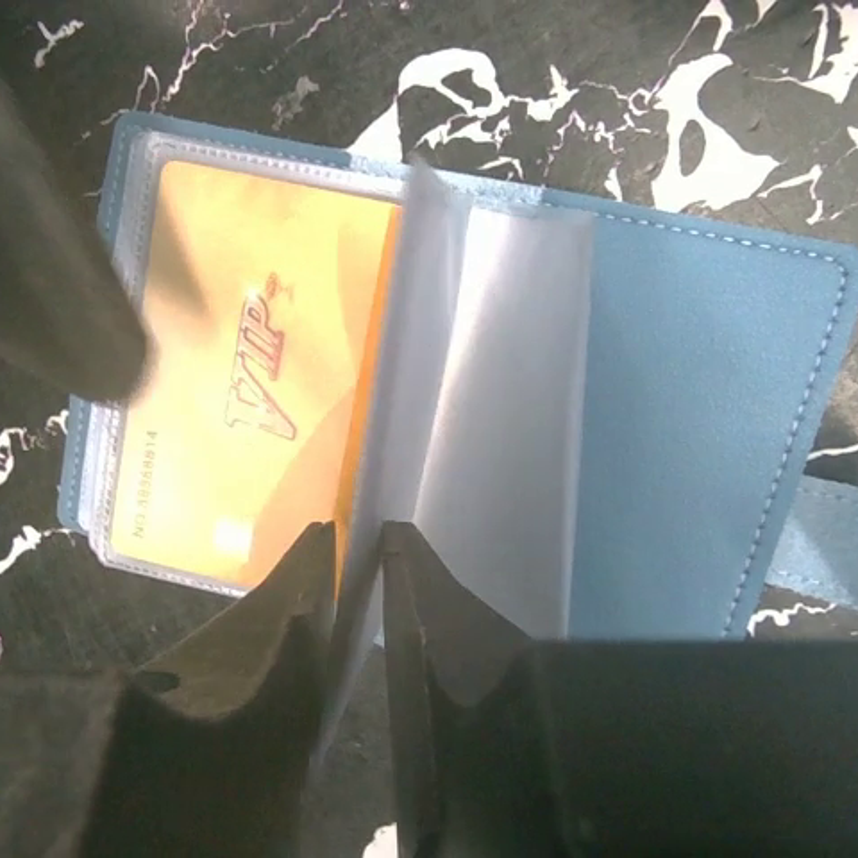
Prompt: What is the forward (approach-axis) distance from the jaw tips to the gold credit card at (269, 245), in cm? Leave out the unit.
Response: 4.9

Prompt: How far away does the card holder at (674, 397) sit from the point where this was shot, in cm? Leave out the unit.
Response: 14.8

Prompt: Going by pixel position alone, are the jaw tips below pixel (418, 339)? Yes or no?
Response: Yes.

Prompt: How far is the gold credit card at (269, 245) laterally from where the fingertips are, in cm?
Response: 1.2 left

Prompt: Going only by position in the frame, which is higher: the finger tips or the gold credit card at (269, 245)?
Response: The gold credit card at (269, 245).

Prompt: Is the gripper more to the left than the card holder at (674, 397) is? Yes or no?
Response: Yes.

